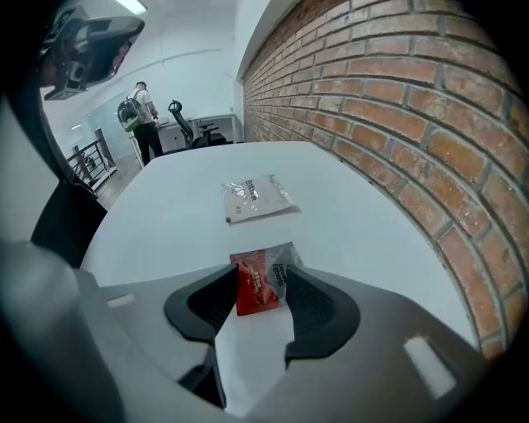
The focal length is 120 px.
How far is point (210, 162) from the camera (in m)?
0.289
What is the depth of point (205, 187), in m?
0.211
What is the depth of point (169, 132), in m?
1.897
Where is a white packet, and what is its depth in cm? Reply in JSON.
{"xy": [259, 196], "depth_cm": 18.7}
